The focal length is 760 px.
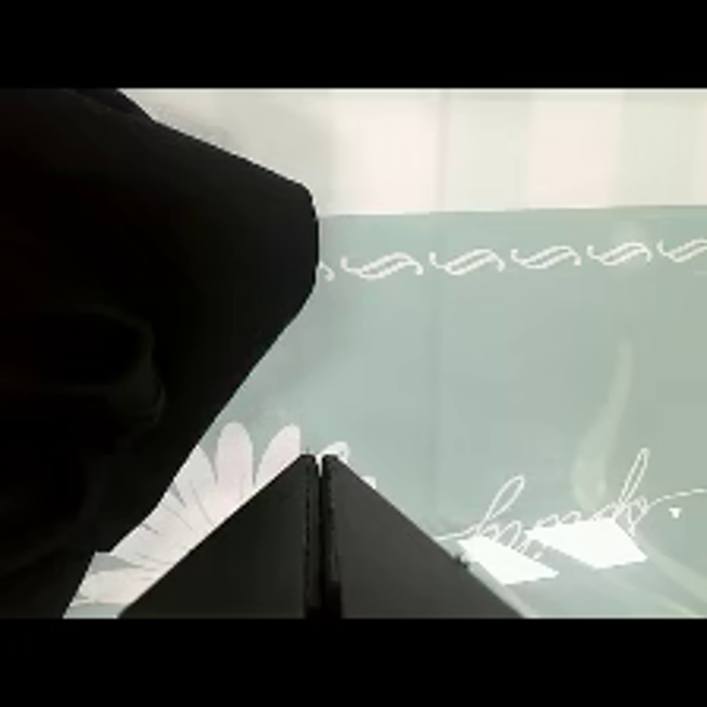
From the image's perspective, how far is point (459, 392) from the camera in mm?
302

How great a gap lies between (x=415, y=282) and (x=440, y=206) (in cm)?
2.9

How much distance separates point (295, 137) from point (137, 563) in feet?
0.53

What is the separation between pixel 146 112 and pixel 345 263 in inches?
3.31

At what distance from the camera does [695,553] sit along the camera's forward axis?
1.206 feet

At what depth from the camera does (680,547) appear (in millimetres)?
363

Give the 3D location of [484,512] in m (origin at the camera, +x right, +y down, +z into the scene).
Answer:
(0.065, 0.062, 0.320)

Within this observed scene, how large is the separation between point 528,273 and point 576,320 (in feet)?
0.10

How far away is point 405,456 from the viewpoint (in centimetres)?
30.1

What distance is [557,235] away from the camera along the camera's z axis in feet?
0.98

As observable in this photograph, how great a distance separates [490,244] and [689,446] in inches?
5.75

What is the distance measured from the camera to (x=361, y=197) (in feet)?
0.89

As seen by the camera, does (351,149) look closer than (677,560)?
Yes

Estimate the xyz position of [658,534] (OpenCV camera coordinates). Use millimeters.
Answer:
(154, 80, 356)

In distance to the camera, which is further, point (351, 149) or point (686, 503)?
point (686, 503)

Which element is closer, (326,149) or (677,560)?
(326,149)

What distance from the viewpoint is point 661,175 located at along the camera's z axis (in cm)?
30.9

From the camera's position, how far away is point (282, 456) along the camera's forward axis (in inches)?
11.13

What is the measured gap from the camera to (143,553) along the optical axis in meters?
0.27

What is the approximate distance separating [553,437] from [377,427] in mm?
83

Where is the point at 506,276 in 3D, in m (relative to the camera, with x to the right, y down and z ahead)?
(0.069, -0.035, 0.297)
